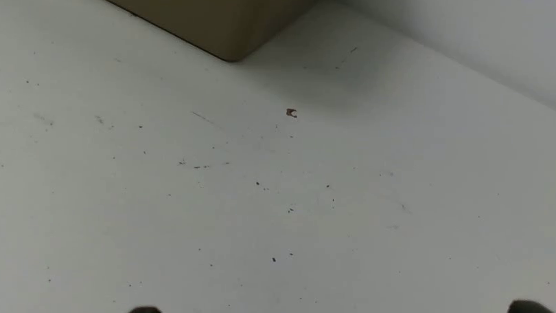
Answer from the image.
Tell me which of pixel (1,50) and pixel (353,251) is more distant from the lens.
pixel (1,50)
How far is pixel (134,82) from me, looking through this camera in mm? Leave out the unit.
406
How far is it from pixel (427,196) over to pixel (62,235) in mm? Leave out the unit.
223
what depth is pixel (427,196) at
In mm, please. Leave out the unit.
400
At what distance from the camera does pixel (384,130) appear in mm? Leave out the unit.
447
